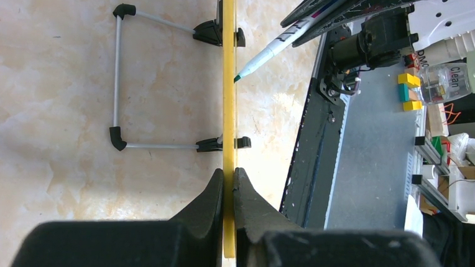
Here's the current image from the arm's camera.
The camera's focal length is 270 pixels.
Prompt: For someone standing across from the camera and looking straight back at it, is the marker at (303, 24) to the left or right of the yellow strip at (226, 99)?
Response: left

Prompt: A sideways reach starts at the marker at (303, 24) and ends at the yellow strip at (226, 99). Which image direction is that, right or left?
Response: left

